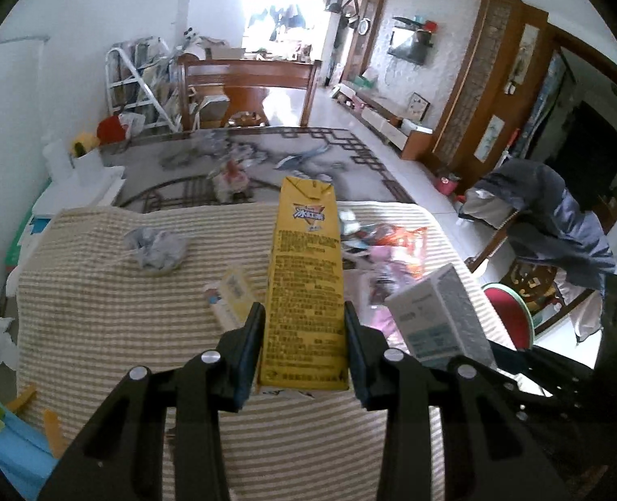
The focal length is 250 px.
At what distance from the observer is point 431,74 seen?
208.2 cm

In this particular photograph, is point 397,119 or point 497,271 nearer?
point 497,271

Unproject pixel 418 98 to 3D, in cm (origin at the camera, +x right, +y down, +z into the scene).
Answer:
(131.1, -178.6, 235.5)

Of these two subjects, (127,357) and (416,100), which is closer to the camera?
(127,357)

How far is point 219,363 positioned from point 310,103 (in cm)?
75.3

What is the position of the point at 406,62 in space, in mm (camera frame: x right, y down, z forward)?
(1277, -2392, 2344)

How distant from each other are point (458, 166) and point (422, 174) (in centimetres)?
40.7

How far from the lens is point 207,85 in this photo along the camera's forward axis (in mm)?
541

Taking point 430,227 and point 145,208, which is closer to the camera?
point 145,208

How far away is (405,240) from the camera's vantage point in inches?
13.94

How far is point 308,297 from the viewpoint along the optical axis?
11.0 cm

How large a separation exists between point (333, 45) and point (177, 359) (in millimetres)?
5241

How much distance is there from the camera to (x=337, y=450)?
19.9 cm

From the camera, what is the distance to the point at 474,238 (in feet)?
5.906

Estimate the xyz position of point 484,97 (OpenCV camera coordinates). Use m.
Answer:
(1.620, -1.384, 1.527)

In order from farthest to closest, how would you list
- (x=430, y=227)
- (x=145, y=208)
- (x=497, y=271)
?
(x=497, y=271) > (x=430, y=227) > (x=145, y=208)

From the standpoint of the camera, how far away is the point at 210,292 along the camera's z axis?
10.58 inches

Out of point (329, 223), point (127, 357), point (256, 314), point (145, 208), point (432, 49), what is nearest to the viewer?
point (256, 314)

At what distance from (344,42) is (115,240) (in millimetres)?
4860

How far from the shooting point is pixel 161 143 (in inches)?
20.13

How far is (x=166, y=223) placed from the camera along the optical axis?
34.8cm

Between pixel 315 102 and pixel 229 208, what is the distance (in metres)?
3.523

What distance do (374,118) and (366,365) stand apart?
10.412ft
